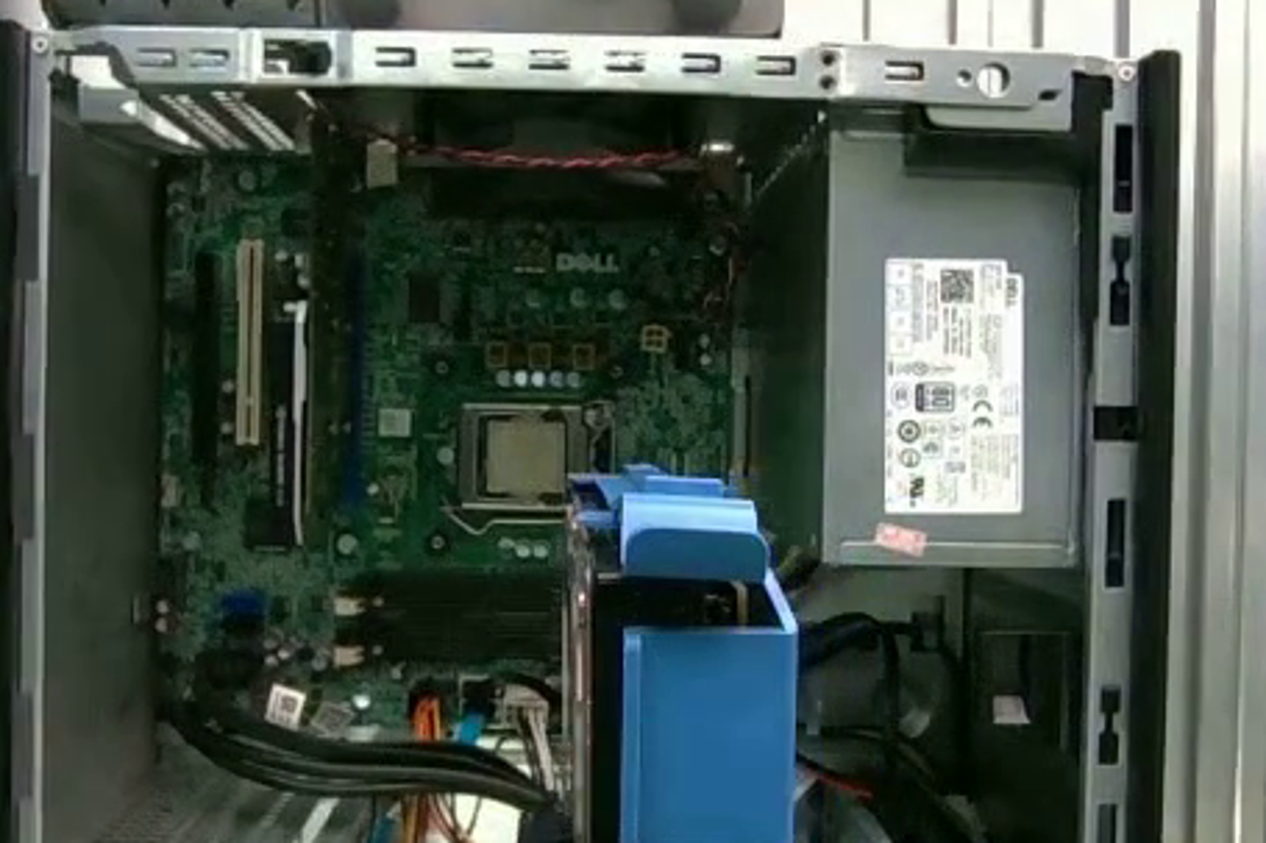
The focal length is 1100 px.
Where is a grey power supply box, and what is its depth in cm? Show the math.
Pixel: (952, 374)
Endpoints: (915, 558), (931, 130)
Size in the image = sqrt((931 - 915)^2 + (558 - 130)^2) = 428 px
Physical size: about 13.0 cm
Distance = focal length * physical size / size in the image = 1100 * 13.0 / 428 = 33.4 cm
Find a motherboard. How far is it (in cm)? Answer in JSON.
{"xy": [457, 374], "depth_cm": 47.3}
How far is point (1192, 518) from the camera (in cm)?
50.0
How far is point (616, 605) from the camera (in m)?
0.128
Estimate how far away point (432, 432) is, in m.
0.473
